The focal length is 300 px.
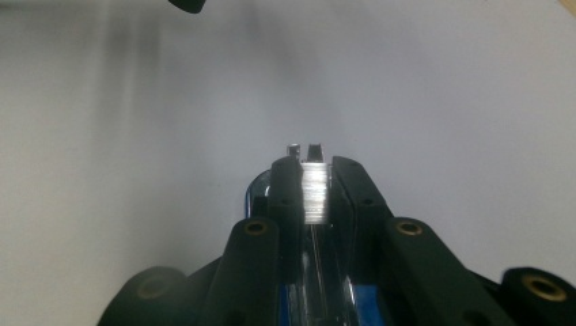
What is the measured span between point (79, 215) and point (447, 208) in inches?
7.43

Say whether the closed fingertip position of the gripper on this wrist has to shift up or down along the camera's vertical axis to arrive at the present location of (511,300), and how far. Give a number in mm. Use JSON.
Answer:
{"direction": "down", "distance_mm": 19}

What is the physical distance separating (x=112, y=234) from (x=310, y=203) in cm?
10.9

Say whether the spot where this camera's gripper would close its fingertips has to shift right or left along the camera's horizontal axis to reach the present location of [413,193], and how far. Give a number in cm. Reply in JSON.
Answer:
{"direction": "right", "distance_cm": 5.8}

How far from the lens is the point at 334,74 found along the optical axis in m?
0.20

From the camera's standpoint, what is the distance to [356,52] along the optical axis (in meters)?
0.22

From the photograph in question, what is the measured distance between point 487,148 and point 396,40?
0.346 ft

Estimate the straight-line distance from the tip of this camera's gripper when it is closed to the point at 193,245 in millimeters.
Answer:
70

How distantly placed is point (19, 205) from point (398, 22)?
0.910 ft

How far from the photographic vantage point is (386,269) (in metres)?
0.07

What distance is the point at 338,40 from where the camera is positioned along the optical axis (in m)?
0.22

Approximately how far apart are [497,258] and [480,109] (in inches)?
3.75

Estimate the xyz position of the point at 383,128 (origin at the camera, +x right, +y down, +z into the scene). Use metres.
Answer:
(0.058, -0.021, 0.179)

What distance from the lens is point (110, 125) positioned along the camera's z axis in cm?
18.0

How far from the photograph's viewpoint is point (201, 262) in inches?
5.41

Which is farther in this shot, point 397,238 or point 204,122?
point 204,122

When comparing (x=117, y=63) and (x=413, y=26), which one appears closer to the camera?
(x=117, y=63)

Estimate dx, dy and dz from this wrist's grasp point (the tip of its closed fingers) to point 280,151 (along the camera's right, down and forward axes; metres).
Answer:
(-0.013, -0.013, 0.058)

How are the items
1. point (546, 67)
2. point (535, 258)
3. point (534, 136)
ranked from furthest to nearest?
point (546, 67) → point (534, 136) → point (535, 258)

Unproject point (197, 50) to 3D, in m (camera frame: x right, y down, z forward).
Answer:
(-0.066, -0.082, 0.217)

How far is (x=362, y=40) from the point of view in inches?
8.77

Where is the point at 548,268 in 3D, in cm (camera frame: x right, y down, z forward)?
(12.0, 4.9, 13.5)

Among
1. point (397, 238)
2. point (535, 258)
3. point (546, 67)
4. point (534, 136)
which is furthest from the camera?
point (546, 67)

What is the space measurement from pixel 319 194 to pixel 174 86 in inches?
5.84

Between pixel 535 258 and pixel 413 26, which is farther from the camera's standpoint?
pixel 413 26

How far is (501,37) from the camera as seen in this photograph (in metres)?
0.22

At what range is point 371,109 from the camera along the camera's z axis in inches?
7.35
